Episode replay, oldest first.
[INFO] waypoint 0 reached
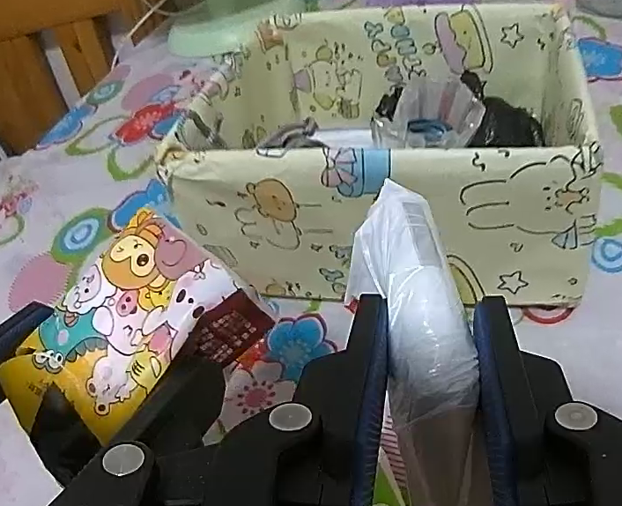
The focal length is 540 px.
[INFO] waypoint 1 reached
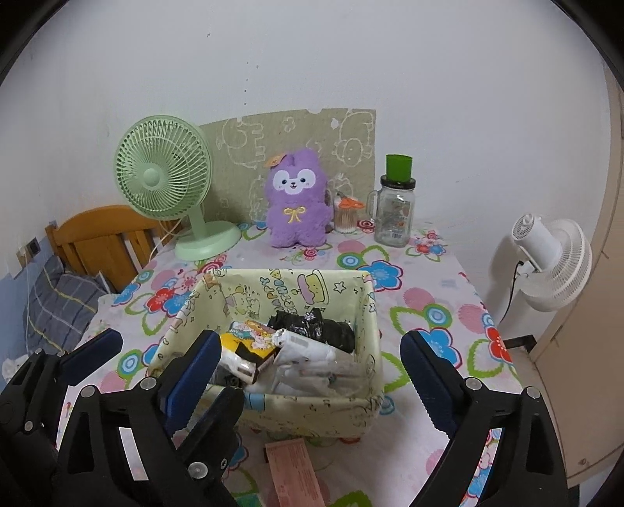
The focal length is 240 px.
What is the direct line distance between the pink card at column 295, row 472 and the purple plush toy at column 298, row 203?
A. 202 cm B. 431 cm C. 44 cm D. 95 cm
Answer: C. 44 cm
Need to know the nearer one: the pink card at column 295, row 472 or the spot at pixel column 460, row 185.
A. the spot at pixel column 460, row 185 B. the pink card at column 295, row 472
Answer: B. the pink card at column 295, row 472
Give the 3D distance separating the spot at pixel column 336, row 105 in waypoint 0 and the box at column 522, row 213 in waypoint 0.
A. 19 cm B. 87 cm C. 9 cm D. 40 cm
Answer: A. 19 cm
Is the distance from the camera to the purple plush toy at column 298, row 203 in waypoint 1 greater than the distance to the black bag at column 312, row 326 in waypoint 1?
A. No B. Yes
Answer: B. Yes
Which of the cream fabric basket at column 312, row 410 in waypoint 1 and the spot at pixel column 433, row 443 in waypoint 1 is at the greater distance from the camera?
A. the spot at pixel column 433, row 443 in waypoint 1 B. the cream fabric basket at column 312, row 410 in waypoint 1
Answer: A. the spot at pixel column 433, row 443 in waypoint 1
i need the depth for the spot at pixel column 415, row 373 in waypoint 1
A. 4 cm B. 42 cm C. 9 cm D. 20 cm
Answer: C. 9 cm
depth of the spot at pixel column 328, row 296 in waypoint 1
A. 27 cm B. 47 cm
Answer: A. 27 cm
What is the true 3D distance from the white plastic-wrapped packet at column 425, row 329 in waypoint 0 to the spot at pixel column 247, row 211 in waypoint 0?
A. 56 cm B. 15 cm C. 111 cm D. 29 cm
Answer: B. 15 cm
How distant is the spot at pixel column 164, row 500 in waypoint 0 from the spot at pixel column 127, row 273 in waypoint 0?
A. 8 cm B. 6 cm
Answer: A. 8 cm
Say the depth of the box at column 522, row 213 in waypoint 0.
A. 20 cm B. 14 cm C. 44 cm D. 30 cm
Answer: A. 20 cm
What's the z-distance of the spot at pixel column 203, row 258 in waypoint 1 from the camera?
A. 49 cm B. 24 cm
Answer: A. 49 cm
